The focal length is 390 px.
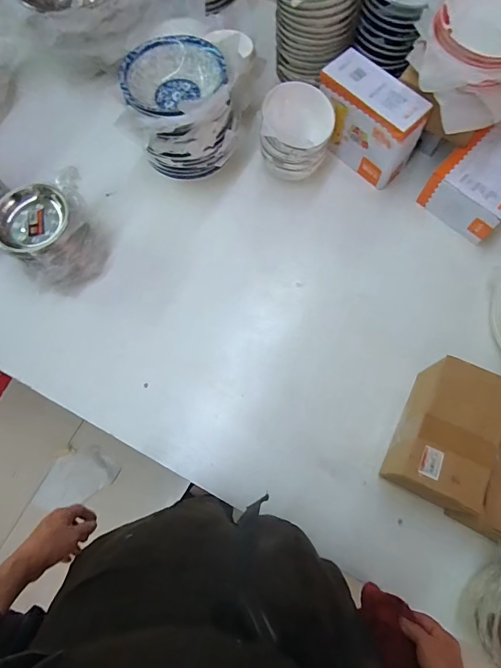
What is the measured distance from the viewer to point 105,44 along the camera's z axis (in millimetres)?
921

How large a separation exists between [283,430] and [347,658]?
38.3cm

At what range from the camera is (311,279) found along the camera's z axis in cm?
87.4

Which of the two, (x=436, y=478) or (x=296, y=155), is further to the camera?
(x=296, y=155)

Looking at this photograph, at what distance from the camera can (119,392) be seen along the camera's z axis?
82.6cm

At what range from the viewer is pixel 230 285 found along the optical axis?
2.879 ft

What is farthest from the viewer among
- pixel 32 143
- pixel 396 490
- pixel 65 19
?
pixel 32 143

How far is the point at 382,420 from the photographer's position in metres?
0.775

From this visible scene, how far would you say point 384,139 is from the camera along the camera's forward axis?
814mm

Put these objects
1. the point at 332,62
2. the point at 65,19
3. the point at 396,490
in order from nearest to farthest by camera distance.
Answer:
the point at 396,490, the point at 332,62, the point at 65,19

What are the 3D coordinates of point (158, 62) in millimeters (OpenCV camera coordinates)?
(-187, -553, 813)

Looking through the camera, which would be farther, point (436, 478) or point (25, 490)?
point (25, 490)

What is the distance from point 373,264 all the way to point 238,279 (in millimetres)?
309

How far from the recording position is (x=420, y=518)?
0.713 meters

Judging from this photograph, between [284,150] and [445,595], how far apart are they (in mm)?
911

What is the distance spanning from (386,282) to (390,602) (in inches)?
23.91

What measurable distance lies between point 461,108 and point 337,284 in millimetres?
384

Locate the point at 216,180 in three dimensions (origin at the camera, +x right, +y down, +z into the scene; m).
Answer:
(-0.083, -0.380, 0.979)

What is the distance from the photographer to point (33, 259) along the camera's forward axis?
78.7cm

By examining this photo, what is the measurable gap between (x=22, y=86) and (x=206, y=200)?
22.85 inches

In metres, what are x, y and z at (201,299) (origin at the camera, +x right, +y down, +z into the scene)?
(-0.108, -0.076, 0.873)

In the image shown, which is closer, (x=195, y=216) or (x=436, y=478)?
(x=436, y=478)

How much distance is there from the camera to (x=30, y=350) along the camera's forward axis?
83.8cm
